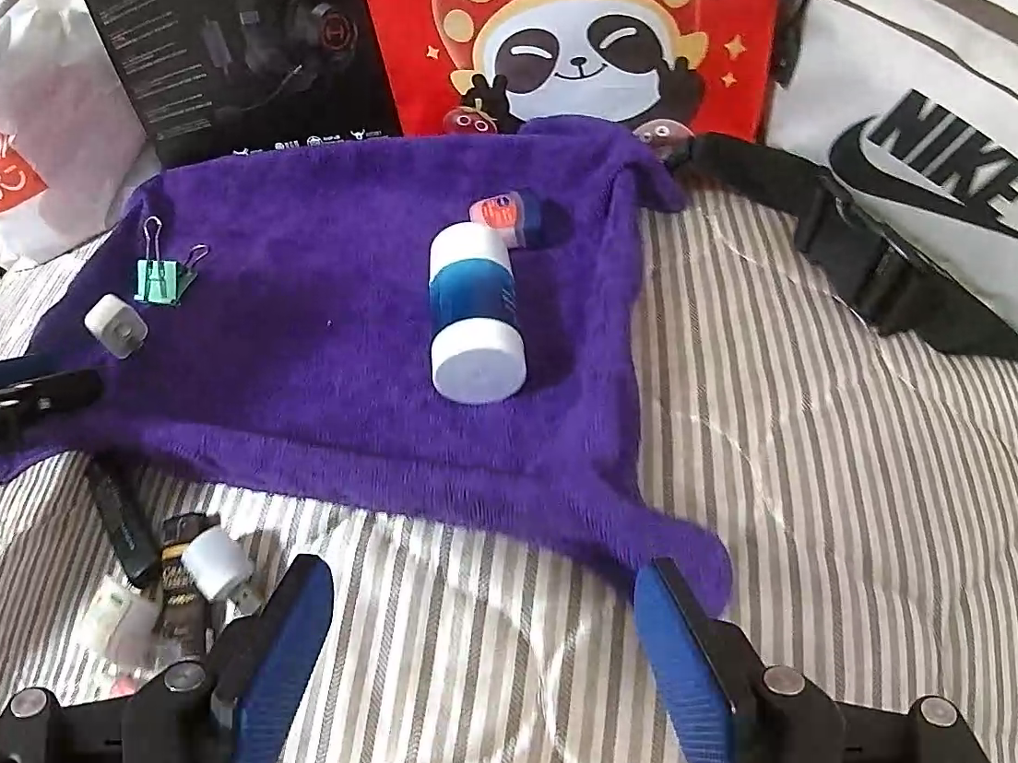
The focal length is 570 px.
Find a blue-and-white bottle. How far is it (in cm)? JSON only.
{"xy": [476, 311], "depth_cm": 21.1}
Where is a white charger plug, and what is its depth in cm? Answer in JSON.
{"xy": [116, 325], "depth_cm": 27.0}
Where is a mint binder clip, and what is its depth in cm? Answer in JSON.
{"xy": [158, 281], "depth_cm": 29.8}
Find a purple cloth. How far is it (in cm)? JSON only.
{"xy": [336, 348], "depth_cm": 25.8}
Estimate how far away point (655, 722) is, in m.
0.157
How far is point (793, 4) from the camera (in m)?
0.213
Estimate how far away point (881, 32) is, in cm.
18.0
